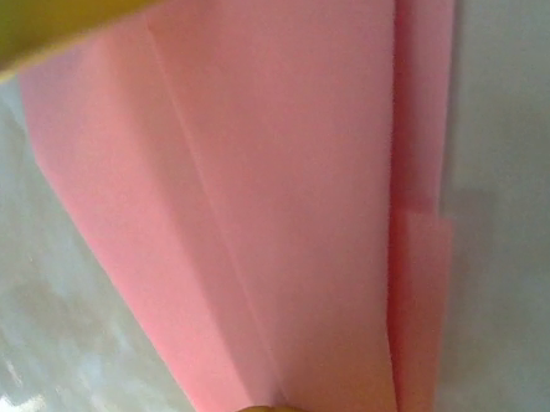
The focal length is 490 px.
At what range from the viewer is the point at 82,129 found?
0.337ft

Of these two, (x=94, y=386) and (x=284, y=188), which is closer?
(x=284, y=188)

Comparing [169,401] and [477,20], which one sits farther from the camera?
[169,401]

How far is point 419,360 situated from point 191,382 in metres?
0.055

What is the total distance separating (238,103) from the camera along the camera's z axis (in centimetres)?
7.3

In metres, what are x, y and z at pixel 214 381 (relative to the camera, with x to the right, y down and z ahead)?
(-0.012, 0.036, 0.096)

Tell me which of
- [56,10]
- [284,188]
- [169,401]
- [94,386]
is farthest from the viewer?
[94,386]

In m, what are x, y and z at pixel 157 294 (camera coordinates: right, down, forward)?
(-0.025, 0.019, 0.102)

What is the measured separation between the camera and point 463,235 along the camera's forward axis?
6.1 cm

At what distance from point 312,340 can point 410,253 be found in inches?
0.88

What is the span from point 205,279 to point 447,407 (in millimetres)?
46

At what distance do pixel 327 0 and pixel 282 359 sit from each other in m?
0.055

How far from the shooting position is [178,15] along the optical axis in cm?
7.7

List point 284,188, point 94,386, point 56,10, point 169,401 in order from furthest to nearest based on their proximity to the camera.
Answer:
point 94,386
point 169,401
point 284,188
point 56,10

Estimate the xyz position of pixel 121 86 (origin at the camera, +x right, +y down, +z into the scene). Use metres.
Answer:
(-0.028, -0.021, 0.089)

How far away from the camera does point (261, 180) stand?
7.4cm

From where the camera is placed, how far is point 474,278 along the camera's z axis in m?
0.061

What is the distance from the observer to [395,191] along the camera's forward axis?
6.4 centimetres

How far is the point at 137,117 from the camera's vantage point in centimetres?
8.9

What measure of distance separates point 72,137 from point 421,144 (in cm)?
7.7

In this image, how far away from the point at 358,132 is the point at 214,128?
0.081 feet

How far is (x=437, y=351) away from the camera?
0.217 ft
